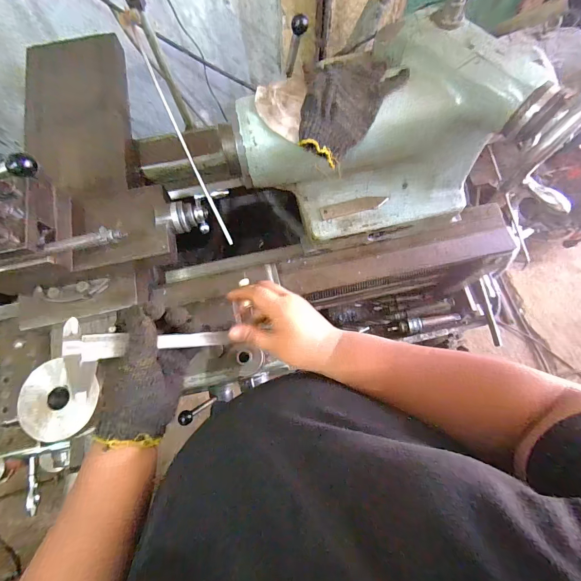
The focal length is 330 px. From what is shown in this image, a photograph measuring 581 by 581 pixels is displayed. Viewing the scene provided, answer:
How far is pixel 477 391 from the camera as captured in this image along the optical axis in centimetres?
30.9

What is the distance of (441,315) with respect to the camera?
944mm

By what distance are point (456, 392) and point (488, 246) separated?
1.632ft

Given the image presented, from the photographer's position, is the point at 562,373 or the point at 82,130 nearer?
the point at 82,130

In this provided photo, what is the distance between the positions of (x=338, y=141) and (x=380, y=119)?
0.078 metres

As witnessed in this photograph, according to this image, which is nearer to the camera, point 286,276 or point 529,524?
point 529,524

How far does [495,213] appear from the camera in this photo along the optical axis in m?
0.730

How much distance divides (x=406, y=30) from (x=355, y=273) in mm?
409

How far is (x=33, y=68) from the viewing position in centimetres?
72.6

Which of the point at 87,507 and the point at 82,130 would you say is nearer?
the point at 87,507

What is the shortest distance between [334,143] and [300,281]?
295mm

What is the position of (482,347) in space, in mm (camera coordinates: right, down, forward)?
(828, 247, 1403)

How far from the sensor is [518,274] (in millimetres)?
1449

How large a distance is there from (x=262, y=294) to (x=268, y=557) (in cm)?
25.2

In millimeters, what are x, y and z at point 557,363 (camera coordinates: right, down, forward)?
(1114, 303, 1357)

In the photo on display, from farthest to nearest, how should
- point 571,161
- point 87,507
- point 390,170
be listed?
point 571,161 → point 390,170 → point 87,507

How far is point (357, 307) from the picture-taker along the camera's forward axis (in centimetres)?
99.2

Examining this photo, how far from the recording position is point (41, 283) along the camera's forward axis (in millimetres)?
564

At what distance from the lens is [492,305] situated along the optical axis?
0.960 m

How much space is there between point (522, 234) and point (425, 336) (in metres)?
0.464

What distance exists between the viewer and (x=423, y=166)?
0.603m

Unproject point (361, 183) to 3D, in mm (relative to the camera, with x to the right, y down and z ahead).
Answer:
(136, -205, 626)

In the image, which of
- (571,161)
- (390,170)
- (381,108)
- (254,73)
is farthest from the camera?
(571,161)
